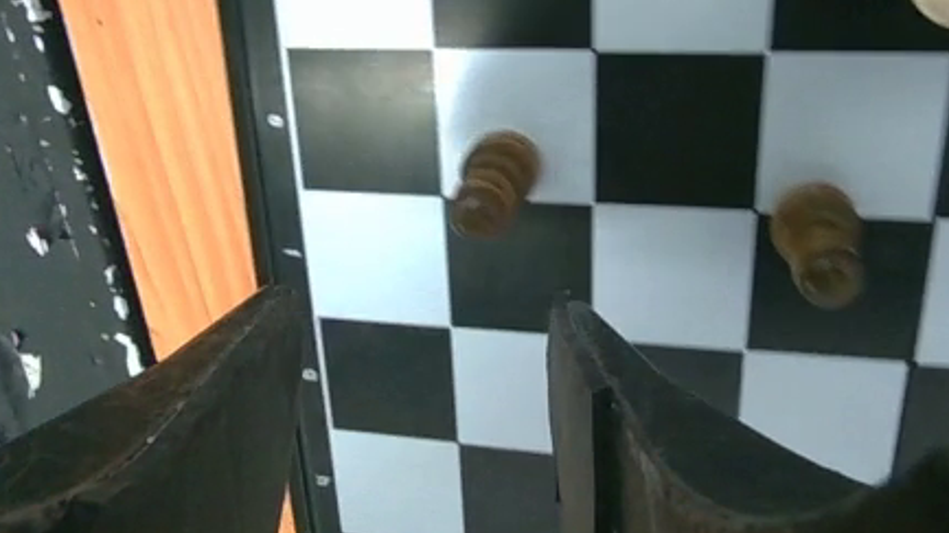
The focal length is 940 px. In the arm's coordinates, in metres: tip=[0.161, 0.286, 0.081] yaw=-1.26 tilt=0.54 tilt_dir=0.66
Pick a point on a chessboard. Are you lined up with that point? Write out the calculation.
Chessboard: at (702, 47)
Where the gripper would land: (466, 227)
Error right in the image ≈ 0.042 m
Error up in the image ≈ 0.033 m
Image right, in the arm's axes = (cos(yaw), sin(yaw)) = (cos(-1.26), sin(-1.26)) = (0.306, -0.952)
Image up, in the arm's axes = (-sin(yaw), cos(yaw)) = (0.952, 0.306)
Move = error right × image right + error up × image up = 0.042 × (0.306, -0.952) + 0.033 × (0.952, 0.306) = (0.044, -0.030) m
Target = tip + move = (0.161, 0.286) + (0.044, -0.030) = (0.205, 0.256) m
Distance to move = √(0.044² + (-0.030)²) = 0.053 m
Lined up (within 0.02 m)? 0.053 ≥ 0.02, so no
